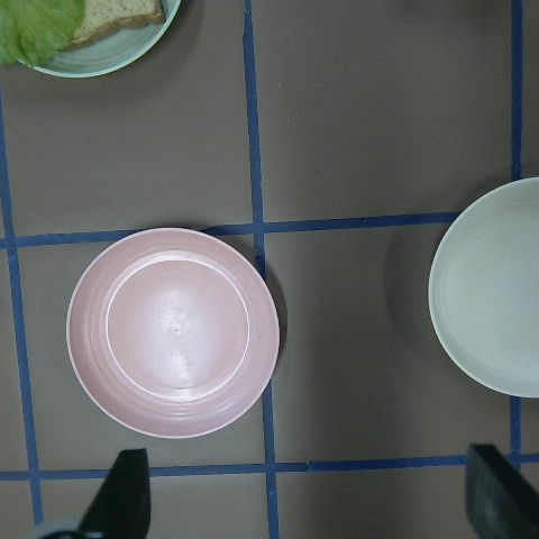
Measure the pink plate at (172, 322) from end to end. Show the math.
Actual size ~ 20.5 cm
Opposite edges: (66, 332), (279, 332)
Apparent size = 279 - 66 = 213 px
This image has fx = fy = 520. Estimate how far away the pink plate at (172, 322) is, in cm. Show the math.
Distance = focal length * actual size / apparent size = 520 * 20.5 / 213 = 50.0 cm
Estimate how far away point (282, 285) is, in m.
0.507
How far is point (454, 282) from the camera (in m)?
0.491
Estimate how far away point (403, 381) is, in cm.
51.1
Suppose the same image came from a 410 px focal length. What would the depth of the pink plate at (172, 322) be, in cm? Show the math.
Distance = focal length * actual size / apparent size = 410 * 20.5 / 213 = 39.5 cm
